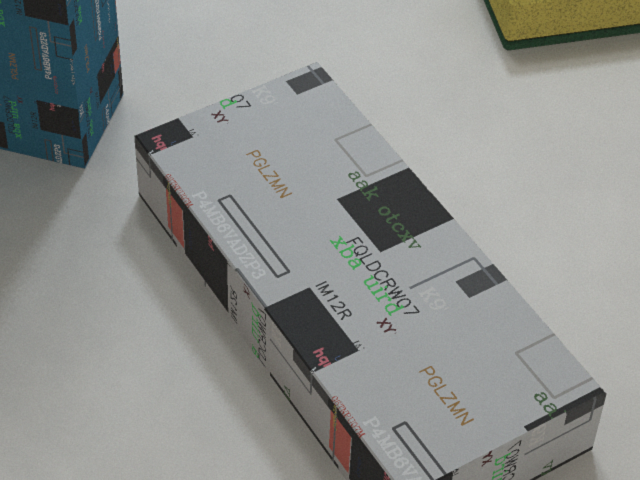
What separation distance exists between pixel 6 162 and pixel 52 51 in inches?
3.21

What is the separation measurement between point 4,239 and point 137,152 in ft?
0.247

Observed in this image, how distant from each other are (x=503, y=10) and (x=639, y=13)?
0.073m

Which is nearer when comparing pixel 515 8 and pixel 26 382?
pixel 26 382

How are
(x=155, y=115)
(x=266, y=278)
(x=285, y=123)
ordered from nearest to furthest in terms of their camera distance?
(x=266, y=278) → (x=285, y=123) → (x=155, y=115)

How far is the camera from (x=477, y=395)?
0.716m

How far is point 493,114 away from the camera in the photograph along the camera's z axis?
88.3 centimetres

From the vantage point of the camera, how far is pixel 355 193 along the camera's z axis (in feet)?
2.585

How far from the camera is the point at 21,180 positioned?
0.845 metres

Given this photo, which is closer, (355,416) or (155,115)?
(355,416)

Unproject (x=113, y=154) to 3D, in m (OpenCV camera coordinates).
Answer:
(-0.102, -0.042, 0.858)

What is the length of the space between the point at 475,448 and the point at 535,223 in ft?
0.557

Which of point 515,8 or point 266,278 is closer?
point 266,278

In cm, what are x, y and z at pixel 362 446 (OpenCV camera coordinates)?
(1.7, 8.3, 70.3)

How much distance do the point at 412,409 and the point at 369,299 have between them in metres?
0.060

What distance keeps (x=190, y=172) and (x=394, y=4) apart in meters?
0.198

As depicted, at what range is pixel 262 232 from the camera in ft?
2.530

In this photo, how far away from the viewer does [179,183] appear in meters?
0.789

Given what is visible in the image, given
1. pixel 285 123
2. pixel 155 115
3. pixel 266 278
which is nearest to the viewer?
pixel 266 278

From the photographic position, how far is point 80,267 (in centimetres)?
81.1

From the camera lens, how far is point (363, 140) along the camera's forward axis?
81.0 centimetres

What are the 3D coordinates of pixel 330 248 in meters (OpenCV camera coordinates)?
(0.005, 0.004, 0.766)

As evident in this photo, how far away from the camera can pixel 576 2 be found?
2.944 feet
